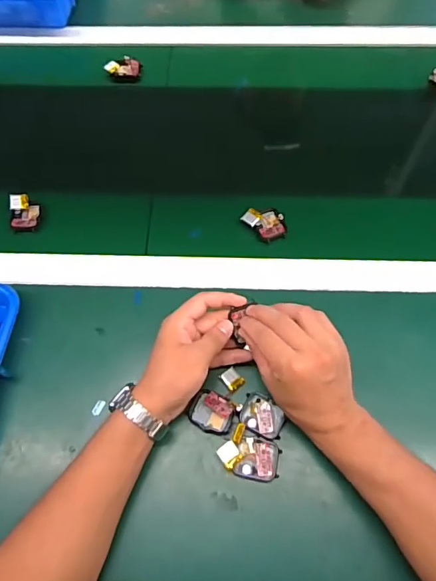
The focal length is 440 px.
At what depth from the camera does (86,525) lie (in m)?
0.369

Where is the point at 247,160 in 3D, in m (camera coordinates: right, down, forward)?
(0.067, -0.296, 1.005)

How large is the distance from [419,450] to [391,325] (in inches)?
5.14

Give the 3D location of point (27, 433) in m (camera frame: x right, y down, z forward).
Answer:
(-0.195, 0.146, 0.452)

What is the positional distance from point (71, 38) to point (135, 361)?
0.551m

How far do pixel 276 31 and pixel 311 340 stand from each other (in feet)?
1.964

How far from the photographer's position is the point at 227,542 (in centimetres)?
40.5

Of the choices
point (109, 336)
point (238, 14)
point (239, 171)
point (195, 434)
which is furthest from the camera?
point (239, 171)

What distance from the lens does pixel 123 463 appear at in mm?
387

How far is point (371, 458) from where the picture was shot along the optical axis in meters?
0.381

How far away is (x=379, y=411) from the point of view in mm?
464

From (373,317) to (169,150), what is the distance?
52.9 cm

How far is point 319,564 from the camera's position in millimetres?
397

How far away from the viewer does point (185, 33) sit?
71.9 centimetres

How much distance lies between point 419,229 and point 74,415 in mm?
464

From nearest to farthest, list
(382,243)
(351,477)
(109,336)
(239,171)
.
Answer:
(351,477) < (109,336) < (382,243) < (239,171)

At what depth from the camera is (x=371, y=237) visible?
556mm

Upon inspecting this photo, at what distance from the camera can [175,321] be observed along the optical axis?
0.427m

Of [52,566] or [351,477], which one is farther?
[351,477]

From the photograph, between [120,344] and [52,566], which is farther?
[120,344]

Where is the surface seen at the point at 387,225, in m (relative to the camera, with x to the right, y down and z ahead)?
(0.216, -0.083, 0.564)

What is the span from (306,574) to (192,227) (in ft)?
1.264

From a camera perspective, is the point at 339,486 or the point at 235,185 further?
the point at 235,185
